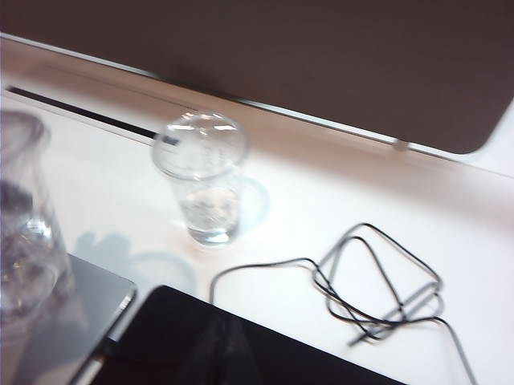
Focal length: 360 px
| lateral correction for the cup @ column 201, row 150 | left |
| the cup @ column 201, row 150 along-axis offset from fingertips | 10.4 inches |
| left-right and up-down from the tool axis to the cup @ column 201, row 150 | left 2.2 inches, then down 2.8 inches |
